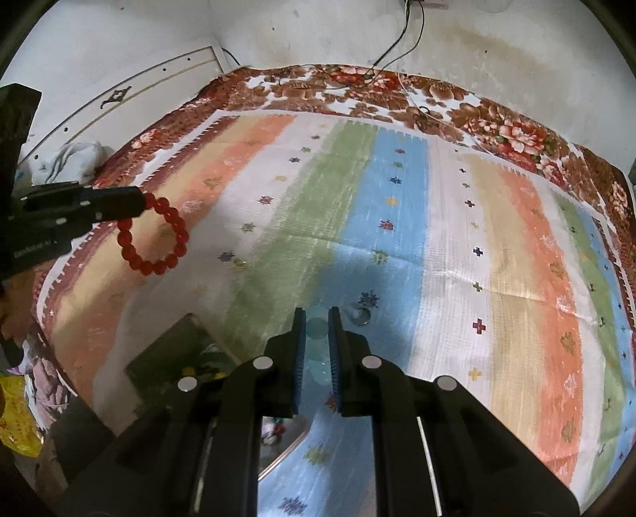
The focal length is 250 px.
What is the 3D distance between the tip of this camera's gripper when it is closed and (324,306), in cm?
14.0

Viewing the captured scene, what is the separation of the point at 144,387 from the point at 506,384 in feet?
1.224

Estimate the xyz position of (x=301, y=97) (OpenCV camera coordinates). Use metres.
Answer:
(-0.056, -0.528, 0.679)

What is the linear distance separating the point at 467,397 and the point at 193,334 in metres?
0.207

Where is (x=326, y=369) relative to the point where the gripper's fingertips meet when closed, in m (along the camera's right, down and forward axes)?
(0.006, 0.075, 0.096)

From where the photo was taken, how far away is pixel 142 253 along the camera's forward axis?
314 mm

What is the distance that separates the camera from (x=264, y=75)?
0.791 metres

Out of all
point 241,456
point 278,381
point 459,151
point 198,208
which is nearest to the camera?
point 241,456

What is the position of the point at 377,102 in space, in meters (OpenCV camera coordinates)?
(0.186, -0.490, 0.644)

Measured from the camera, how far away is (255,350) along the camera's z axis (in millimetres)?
238

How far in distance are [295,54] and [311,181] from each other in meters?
0.871

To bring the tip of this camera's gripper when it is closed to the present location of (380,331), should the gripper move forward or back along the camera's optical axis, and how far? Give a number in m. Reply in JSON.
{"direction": "forward", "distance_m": 0.119}

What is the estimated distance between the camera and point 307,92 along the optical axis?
69.6 centimetres

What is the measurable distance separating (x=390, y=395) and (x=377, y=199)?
34.4 cm

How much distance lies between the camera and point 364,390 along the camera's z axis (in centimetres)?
7.0

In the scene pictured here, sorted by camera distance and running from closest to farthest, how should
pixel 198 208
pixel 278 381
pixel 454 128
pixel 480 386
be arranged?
pixel 278 381 < pixel 480 386 < pixel 198 208 < pixel 454 128

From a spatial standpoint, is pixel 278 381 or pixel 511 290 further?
pixel 511 290

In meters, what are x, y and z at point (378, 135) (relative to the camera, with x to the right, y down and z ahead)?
(0.142, -0.289, 0.513)

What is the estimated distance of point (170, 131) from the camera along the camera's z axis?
1.994 feet

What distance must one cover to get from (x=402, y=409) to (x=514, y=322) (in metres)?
0.297

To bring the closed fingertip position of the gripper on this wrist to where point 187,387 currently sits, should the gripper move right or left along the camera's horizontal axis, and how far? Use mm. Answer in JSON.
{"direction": "left", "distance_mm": 43}

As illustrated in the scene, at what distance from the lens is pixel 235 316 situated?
260 millimetres

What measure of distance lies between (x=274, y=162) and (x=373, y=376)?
44.8 cm

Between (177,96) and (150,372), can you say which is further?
(177,96)

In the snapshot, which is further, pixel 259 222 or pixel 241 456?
pixel 259 222

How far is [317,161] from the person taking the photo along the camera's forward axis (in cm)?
44.3

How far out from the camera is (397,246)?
0.314 m
